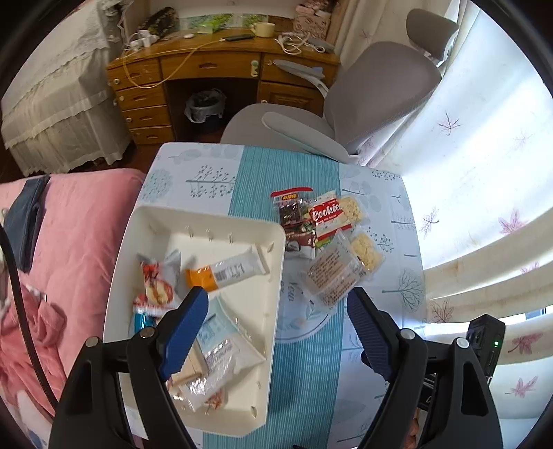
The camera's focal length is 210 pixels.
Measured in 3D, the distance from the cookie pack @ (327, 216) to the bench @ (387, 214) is 19.3 cm.
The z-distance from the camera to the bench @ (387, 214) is 46.6 cm.
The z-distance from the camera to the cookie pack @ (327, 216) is 38.8 cm.
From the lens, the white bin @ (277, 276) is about 30.5 cm away.
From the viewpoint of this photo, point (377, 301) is 37.9 cm away.
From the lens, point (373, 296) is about 38.2 cm away.
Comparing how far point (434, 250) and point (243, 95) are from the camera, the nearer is point (434, 250).
